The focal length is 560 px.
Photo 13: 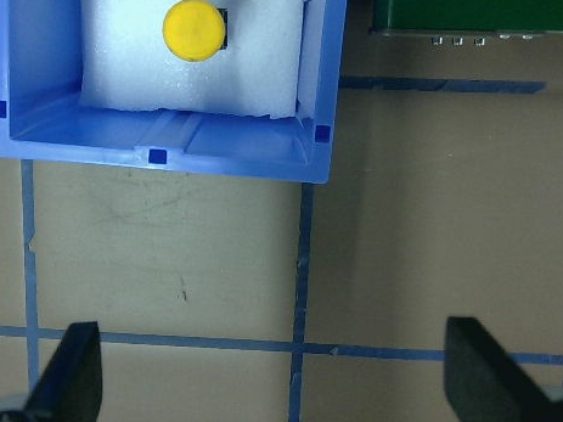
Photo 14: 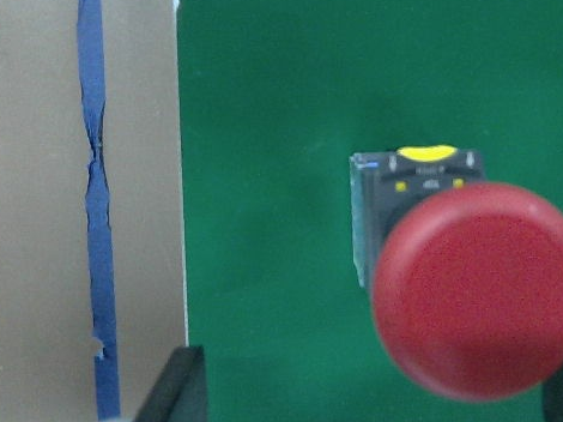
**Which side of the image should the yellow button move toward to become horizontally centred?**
left

